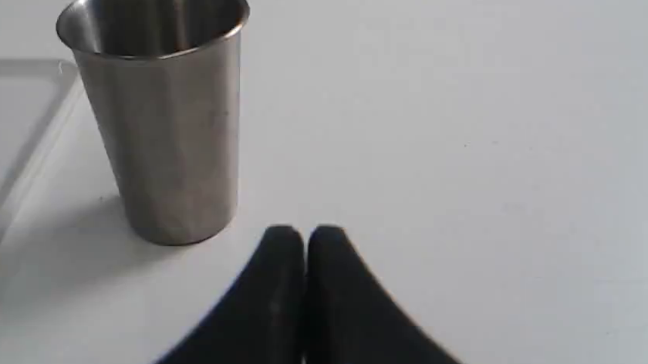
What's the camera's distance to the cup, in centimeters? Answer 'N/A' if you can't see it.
30.5 cm
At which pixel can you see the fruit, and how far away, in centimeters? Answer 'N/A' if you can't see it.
N/A
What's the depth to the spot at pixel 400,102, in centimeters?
49.3 cm
